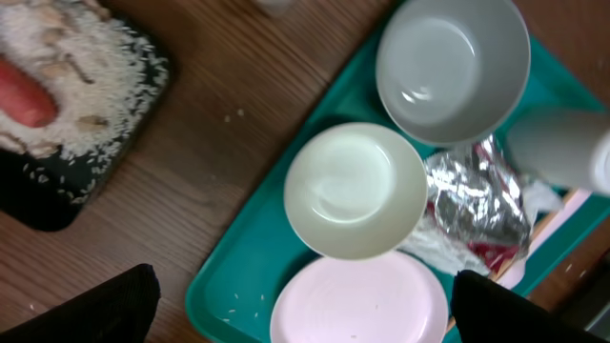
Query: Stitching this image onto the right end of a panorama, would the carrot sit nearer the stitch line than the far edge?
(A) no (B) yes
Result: B
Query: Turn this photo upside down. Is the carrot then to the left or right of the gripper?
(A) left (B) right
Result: B
